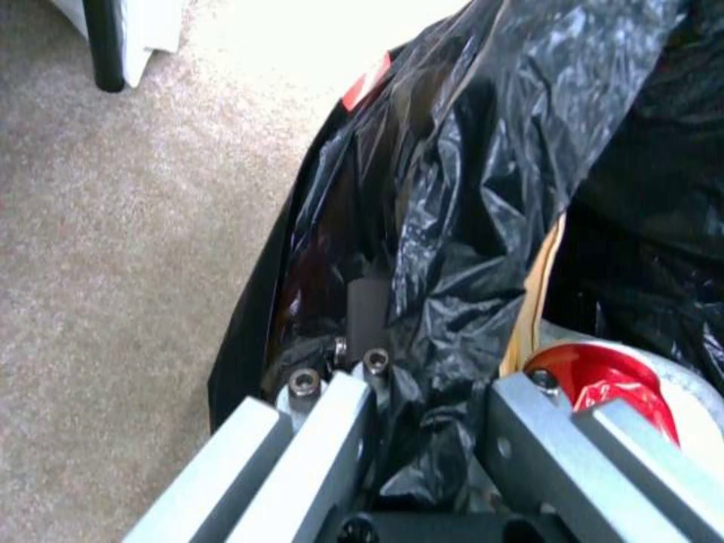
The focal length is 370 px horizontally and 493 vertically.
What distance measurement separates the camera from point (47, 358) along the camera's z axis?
29.4 centimetres

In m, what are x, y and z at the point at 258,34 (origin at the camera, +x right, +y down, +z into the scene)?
(-0.140, -0.242, 0.500)

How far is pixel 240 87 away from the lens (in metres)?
0.459

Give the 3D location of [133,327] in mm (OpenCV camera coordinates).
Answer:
(-203, 38, 327)

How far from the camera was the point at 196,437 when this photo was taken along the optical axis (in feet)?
1.064

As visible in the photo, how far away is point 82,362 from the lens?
303 millimetres

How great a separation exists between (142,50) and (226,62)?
0.343 ft

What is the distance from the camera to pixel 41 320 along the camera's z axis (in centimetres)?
30.0

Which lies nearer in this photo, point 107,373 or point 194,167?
point 107,373

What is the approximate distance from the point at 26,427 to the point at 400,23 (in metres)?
0.657

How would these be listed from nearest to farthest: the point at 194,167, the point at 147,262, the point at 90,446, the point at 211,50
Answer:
1. the point at 90,446
2. the point at 147,262
3. the point at 194,167
4. the point at 211,50

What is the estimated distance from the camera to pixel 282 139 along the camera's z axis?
0.465 m

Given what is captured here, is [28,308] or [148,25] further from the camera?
[148,25]

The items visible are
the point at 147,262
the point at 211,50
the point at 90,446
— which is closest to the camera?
the point at 90,446

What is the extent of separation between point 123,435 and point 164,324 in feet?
0.250

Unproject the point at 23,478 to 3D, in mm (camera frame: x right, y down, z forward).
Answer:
(-248, 115, 269)

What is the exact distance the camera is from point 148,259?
34.9cm

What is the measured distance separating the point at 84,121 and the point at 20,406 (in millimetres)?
207

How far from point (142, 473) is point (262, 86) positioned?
355 mm

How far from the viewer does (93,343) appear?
1.017ft

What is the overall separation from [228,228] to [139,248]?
0.085m

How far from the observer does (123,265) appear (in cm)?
33.8
